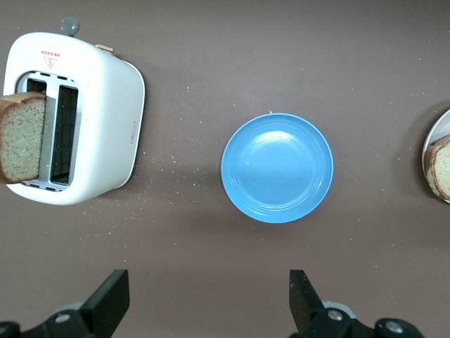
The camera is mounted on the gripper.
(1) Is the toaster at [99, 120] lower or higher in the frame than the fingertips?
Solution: higher
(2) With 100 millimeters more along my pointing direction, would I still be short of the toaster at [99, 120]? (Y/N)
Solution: Y
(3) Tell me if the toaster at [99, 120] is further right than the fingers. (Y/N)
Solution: N
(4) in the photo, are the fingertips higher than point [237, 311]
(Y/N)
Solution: Y
